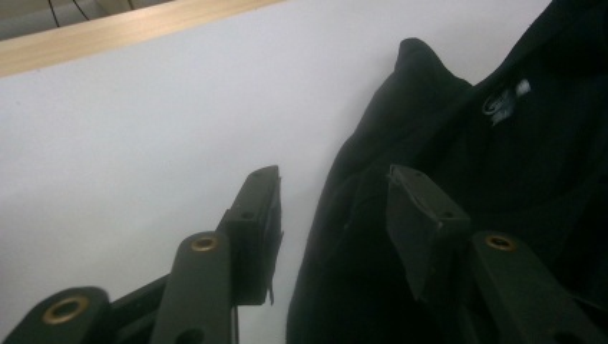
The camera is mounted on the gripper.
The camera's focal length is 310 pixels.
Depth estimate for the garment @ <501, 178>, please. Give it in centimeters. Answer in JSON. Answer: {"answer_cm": 16.9}
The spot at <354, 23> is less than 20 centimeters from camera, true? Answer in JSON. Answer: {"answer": false}
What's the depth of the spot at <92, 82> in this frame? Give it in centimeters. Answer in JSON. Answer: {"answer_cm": 24.5}
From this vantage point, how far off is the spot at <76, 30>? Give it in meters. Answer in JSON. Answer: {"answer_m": 0.320}
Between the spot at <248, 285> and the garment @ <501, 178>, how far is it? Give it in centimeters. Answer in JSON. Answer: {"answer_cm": 15.5}
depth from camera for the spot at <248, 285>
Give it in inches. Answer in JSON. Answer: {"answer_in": 3.0}
